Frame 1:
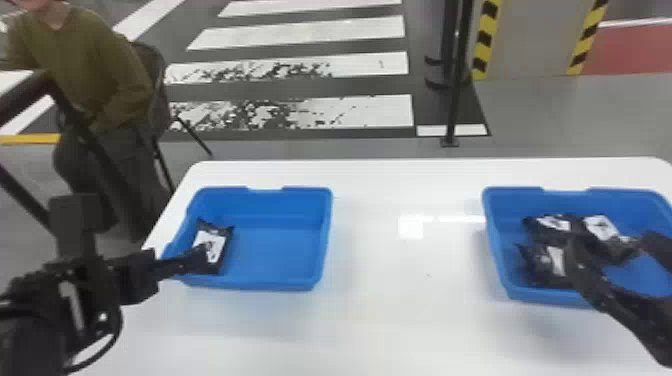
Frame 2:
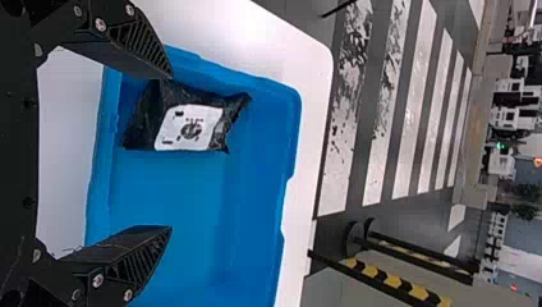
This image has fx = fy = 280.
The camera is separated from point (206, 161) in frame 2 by thirty-seven centimetres.
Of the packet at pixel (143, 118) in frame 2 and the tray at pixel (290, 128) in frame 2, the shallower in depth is the packet.
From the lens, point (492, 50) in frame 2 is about five hundred forty-eight centimetres away.
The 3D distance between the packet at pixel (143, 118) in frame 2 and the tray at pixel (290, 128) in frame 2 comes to eighteen centimetres.
